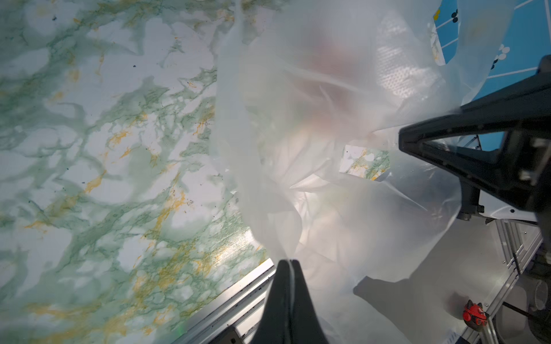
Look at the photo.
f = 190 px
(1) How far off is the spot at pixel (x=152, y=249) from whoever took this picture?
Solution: 29.7 centimeters
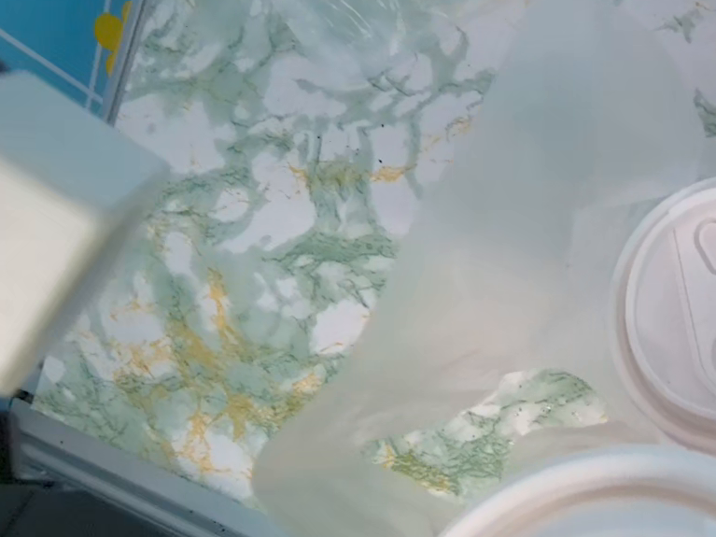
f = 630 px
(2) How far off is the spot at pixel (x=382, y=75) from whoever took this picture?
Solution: 50.3 centimeters
